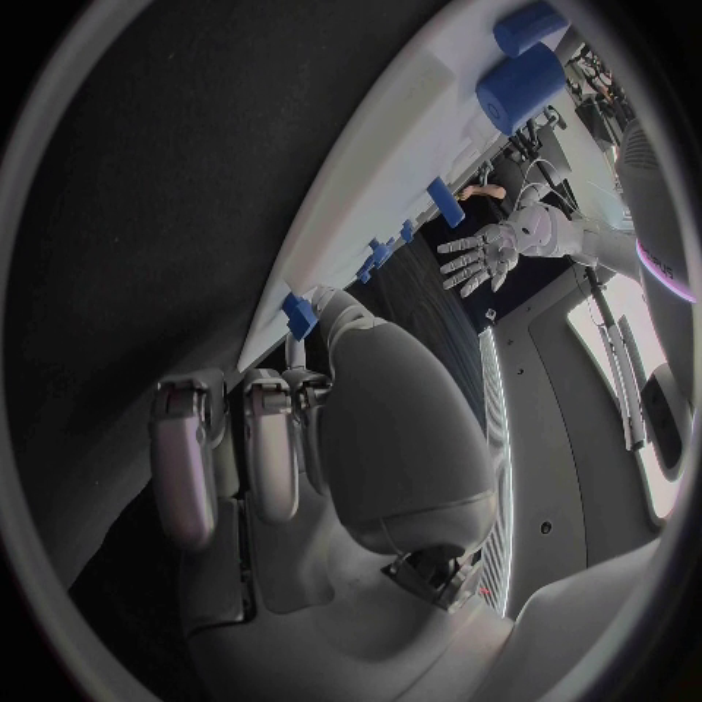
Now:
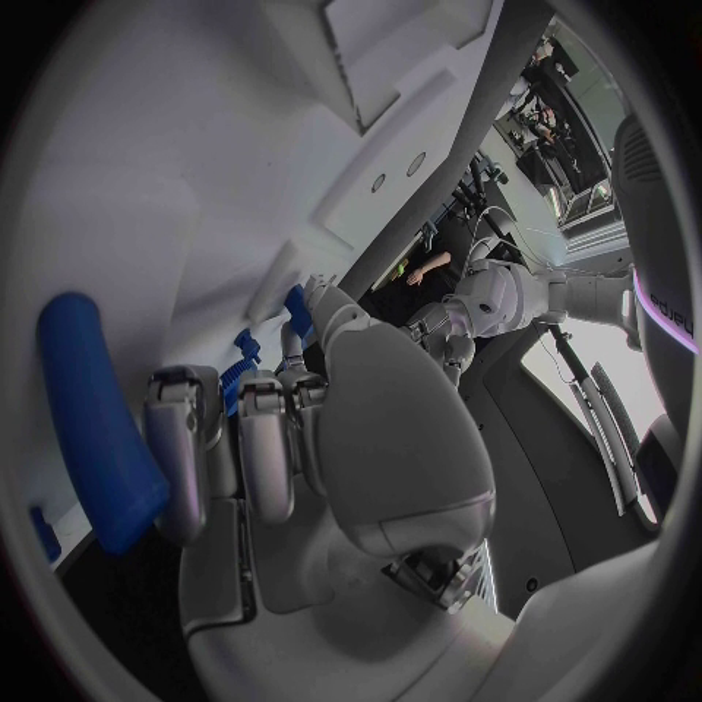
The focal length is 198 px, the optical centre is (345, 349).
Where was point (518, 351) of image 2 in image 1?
[565, 306]
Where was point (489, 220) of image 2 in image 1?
[541, 167]
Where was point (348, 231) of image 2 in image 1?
[455, 171]
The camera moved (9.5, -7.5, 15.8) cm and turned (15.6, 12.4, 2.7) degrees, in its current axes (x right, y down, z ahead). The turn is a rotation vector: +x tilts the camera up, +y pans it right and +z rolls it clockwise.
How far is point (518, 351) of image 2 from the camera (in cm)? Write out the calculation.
Match in image 1: (565, 306)
Lens distortion: too large to triangulate
Depth by eye ≈ 183.4 cm
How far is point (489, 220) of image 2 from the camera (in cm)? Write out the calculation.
Match in image 1: (541, 167)
Lens distortion: too large to triangulate
Depth by eye ≈ 59.0 cm
